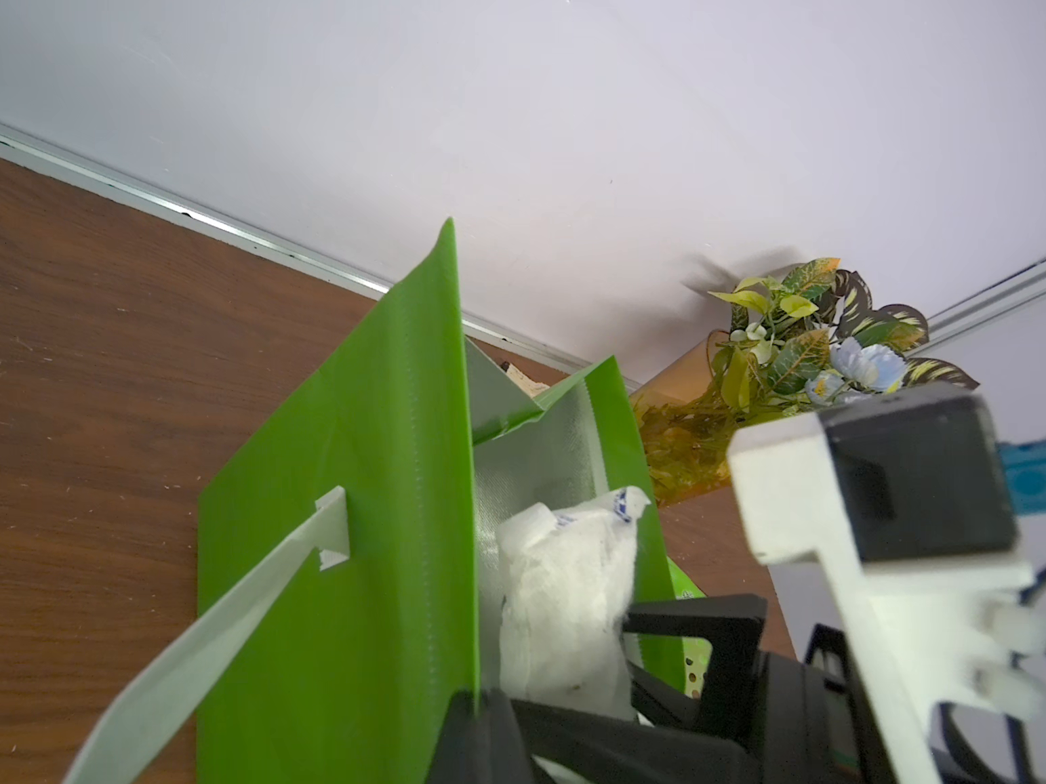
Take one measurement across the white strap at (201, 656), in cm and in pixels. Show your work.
True span ≈ 1.4 cm
Endpoints: (180, 636), (220, 675)
Span in pixels = sqrt((220 - 180)^2 + (675 - 636)^2) = 56 px
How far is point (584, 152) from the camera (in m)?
0.418
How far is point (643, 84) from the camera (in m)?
0.371
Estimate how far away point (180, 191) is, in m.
0.421
